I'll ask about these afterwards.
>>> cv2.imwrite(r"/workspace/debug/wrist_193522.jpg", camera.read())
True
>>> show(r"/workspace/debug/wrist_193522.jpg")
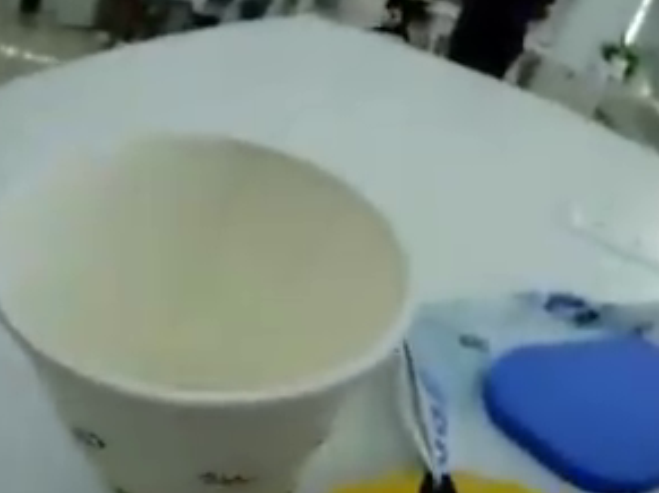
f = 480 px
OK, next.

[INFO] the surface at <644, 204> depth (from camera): 438 millimeters.
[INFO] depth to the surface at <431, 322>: 171 millimeters.
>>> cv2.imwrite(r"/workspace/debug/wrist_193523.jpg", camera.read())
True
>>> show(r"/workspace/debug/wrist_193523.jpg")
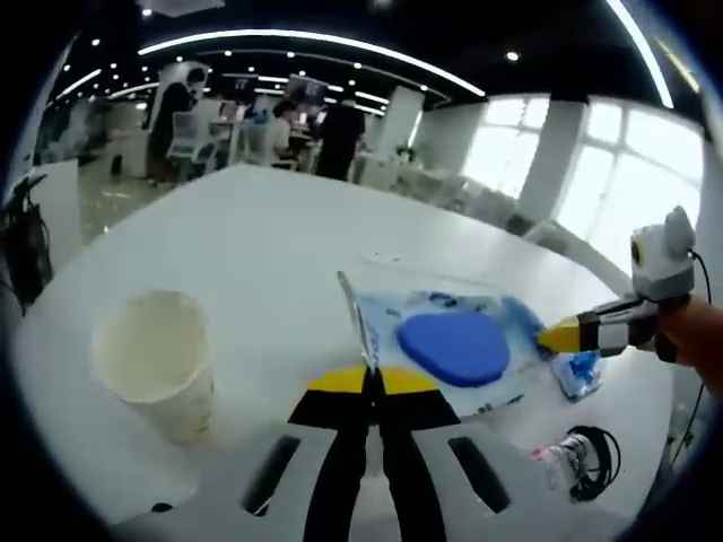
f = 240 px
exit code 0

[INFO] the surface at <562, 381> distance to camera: 219 millimeters.
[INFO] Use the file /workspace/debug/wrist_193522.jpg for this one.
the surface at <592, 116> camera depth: 2715 millimeters.
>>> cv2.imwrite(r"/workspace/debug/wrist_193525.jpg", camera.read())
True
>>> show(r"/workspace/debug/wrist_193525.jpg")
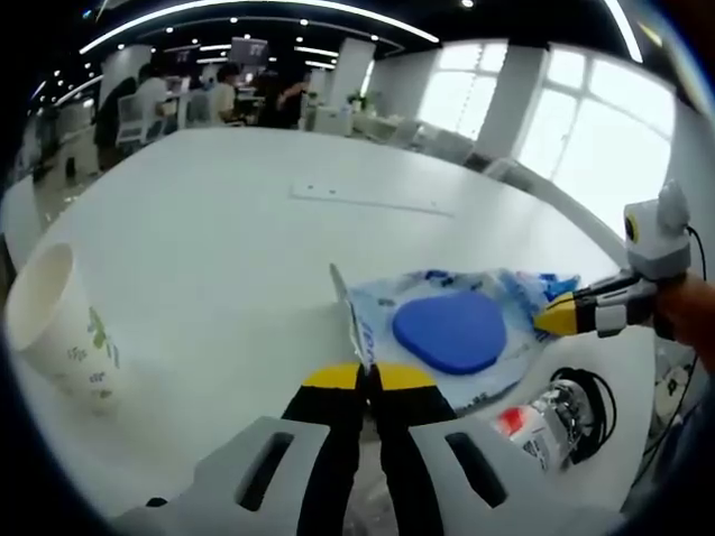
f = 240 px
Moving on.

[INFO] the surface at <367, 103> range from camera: 2747 millimeters.
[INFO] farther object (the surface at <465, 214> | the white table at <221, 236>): The surface at <465, 214>.
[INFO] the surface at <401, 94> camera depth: 3970 millimeters.
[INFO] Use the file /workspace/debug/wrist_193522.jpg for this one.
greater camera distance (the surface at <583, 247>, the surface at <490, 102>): The surface at <490, 102>.
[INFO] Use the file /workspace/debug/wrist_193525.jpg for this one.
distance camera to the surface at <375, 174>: 479 millimeters.
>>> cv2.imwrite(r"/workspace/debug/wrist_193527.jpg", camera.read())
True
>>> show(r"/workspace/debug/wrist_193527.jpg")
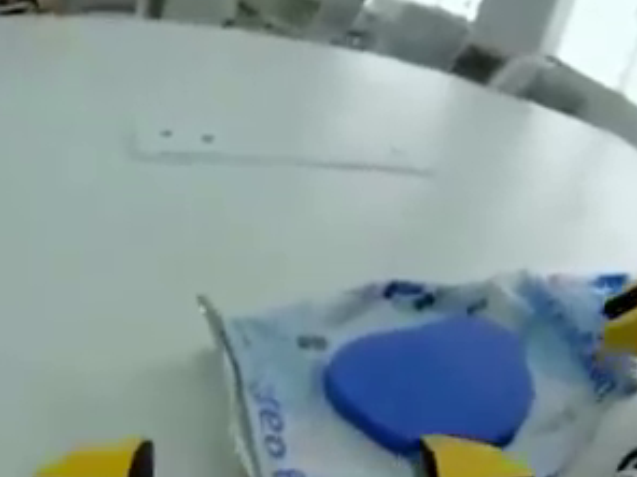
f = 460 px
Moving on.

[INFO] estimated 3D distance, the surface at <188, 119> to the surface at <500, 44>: 2912 millimeters.
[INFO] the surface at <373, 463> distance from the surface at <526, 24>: 3037 millimeters.
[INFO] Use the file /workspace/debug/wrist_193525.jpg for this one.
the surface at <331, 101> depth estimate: 4323 millimeters.
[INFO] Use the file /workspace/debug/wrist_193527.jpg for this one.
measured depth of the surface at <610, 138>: 1406 millimeters.
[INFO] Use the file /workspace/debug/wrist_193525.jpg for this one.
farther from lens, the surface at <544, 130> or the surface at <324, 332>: The surface at <544, 130>.
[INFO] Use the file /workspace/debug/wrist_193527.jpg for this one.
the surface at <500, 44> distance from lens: 2683 millimeters.
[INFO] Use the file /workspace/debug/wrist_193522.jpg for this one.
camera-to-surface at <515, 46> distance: 2202 millimeters.
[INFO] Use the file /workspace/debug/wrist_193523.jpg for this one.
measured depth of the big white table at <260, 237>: 338 millimeters.
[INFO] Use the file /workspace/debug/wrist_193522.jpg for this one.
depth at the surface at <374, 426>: 138 millimeters.
